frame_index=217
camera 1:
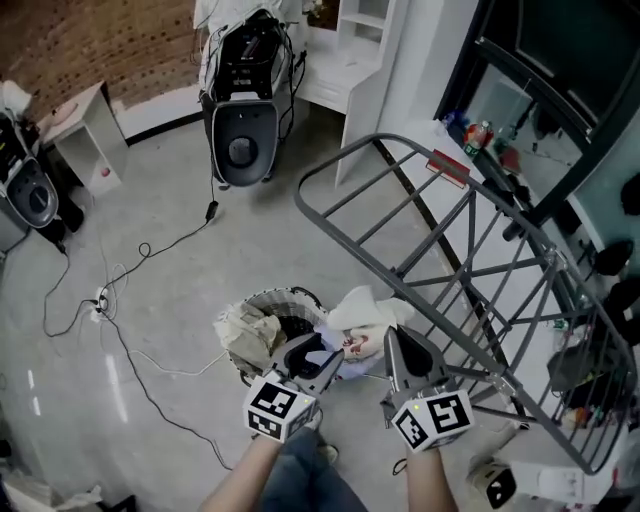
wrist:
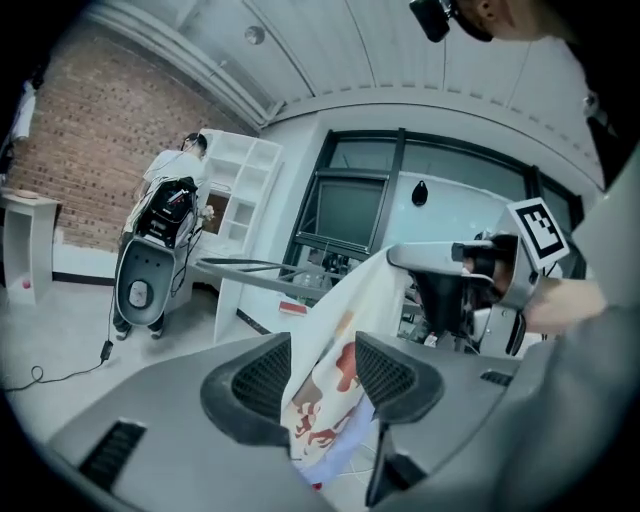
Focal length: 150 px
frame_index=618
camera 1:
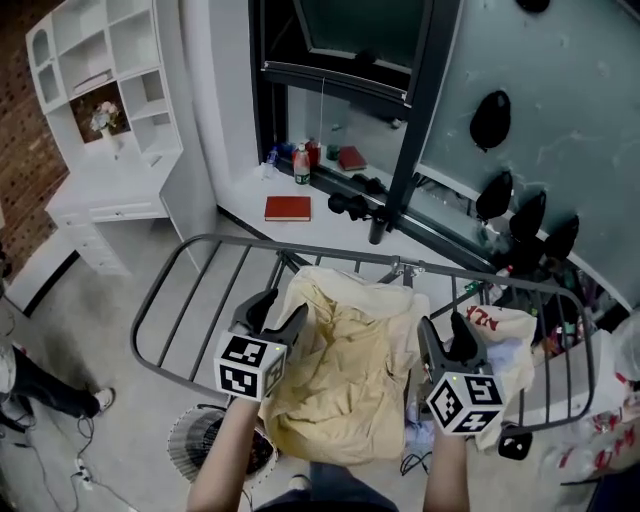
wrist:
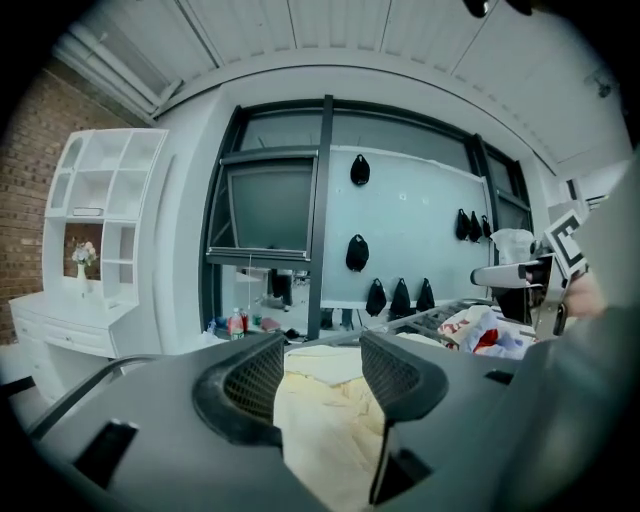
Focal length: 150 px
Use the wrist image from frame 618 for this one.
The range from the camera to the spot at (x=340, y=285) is 1.07 m.
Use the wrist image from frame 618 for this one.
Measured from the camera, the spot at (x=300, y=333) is 1.18 m away.
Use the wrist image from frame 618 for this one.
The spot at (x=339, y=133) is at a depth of 1.17 m.
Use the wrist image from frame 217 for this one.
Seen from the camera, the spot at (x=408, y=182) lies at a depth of 1.33 m.
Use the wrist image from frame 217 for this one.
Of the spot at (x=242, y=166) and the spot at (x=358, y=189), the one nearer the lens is the spot at (x=242, y=166).
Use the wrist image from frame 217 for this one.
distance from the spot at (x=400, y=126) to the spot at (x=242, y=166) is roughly 1.76 m
